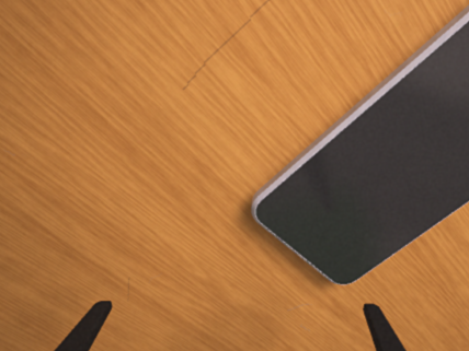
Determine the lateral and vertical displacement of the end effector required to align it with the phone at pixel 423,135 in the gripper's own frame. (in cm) 7.8 cm right, 5.9 cm up
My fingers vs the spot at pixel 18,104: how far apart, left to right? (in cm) 8.9 cm left
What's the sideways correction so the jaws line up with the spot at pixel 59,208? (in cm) 8.6 cm left
